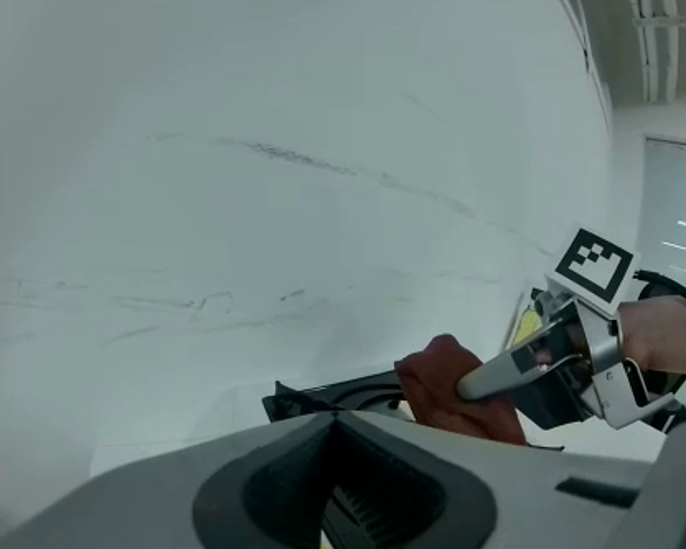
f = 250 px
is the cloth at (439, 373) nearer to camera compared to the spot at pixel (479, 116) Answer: yes
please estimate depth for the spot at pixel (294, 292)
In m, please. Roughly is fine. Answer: Maybe 0.25 m.
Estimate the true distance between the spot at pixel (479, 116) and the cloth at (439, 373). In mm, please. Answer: Best guess: 386 mm.
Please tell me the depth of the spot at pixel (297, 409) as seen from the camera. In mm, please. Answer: That's 208 mm.
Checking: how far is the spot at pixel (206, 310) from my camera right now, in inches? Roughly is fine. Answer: Roughly 8 in.
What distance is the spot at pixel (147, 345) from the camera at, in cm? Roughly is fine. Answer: The camera is 18 cm from the spot at pixel (147, 345).
